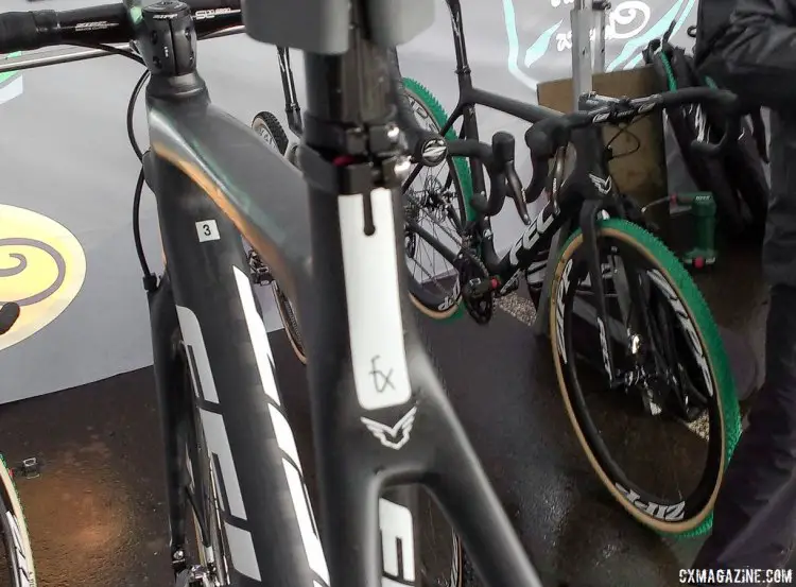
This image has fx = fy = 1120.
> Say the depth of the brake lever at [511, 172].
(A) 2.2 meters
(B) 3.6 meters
A
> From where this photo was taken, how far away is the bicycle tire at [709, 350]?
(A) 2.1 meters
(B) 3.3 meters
A
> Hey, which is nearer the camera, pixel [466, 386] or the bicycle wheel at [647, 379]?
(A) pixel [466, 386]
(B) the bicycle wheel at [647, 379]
B
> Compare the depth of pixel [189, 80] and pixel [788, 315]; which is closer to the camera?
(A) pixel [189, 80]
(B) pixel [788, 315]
A
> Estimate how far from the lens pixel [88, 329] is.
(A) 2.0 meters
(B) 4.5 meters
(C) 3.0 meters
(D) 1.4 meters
C
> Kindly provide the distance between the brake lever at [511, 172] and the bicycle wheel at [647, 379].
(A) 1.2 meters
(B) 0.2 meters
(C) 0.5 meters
C
